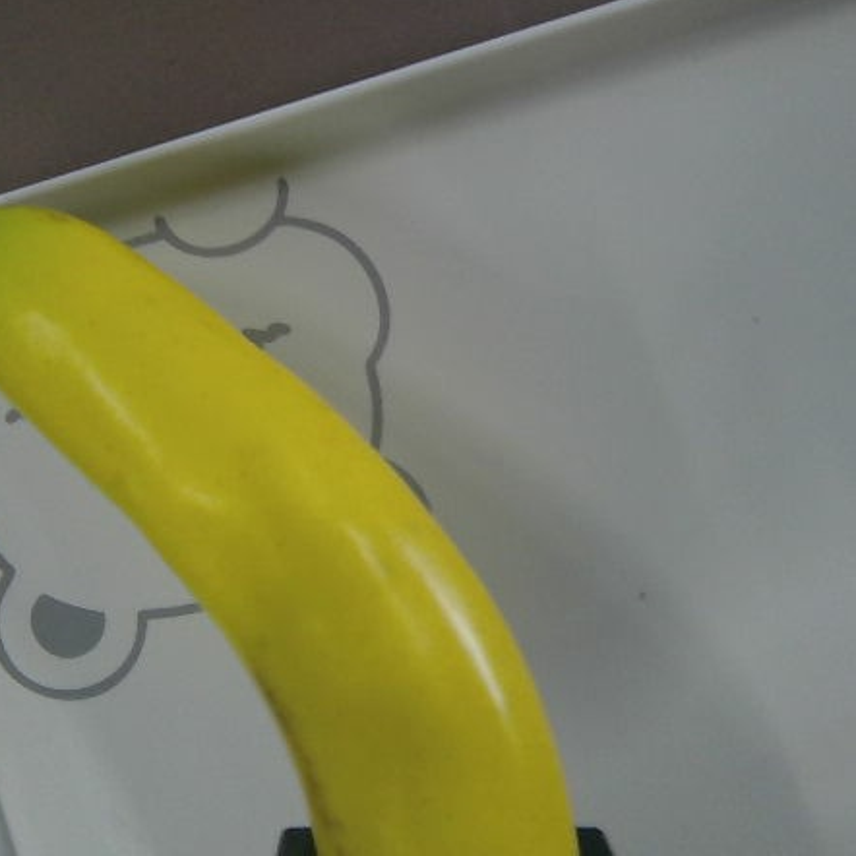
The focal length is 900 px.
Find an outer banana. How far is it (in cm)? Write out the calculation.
Position in the image: (372, 642)
Edge pixels: (190, 586), (378, 455)
Size in the image = √((378 - 190)² + (586 - 455)²) = 229 px
Actual size ≈ 3.9 cm
Distance from the camera = focal length · actual size / size in the image = 900 · 3.9 / 229 = 15.3 cm
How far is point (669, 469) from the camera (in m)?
0.202
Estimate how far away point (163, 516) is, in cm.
15.1
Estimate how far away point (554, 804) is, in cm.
14.3
